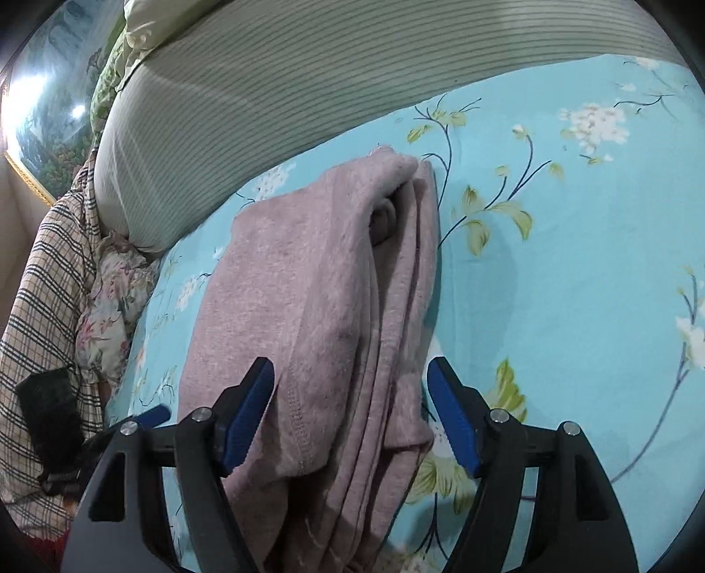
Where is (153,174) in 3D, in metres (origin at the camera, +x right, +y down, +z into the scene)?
(-0.386, -0.240, 0.393)

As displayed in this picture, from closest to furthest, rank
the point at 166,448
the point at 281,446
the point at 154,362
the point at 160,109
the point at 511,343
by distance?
the point at 166,448 < the point at 281,446 < the point at 511,343 < the point at 160,109 < the point at 154,362

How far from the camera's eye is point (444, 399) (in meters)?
0.09

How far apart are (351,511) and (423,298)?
0.385 ft

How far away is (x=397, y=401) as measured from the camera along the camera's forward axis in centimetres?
12.1

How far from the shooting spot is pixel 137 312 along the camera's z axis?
60.0cm

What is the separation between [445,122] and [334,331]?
0.25 metres

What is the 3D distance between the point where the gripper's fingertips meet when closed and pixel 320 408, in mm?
29

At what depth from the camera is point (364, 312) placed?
12.3 cm

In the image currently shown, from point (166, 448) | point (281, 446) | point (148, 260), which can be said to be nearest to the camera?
point (166, 448)

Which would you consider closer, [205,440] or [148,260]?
[205,440]

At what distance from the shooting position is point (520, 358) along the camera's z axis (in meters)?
0.12

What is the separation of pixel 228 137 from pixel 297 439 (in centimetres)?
43.0

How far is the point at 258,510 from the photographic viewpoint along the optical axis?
0.314ft

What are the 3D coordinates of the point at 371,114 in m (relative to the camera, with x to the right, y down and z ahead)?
(0.029, -0.243, 0.306)

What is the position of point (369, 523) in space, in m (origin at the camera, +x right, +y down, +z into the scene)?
(0.010, 0.120, 0.106)

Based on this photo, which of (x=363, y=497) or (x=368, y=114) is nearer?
(x=363, y=497)

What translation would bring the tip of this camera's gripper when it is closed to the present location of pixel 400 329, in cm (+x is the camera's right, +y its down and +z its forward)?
(2.4, -2.0, 0.2)

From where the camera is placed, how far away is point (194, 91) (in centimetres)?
27.4

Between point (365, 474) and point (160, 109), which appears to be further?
point (160, 109)

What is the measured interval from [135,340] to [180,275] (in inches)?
11.69

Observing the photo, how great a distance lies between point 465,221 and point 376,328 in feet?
0.35

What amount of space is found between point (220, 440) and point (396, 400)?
0.271 feet

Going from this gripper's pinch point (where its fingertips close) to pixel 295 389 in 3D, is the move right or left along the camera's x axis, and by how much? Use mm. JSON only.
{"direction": "left", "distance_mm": 23}

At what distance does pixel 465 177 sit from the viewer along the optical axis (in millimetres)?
186

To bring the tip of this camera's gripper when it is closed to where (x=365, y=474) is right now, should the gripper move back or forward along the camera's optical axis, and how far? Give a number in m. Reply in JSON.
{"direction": "back", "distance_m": 0.023}

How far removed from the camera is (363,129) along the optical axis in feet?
1.01
